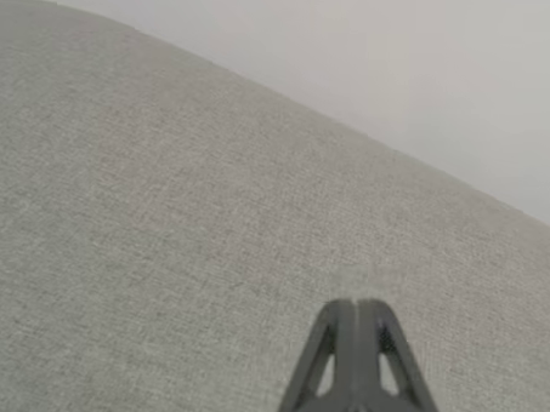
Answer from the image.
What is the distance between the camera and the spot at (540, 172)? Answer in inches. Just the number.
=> 25.3
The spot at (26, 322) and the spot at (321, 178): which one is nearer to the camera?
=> spot at (26, 322)
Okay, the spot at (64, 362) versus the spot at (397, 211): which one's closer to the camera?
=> spot at (64, 362)
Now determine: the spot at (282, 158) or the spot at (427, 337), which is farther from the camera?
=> spot at (282, 158)
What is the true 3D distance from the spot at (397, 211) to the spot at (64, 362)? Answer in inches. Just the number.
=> 8.7
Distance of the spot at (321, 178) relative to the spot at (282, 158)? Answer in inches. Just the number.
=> 1.1
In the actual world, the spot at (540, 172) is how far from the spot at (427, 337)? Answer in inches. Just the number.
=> 16.9
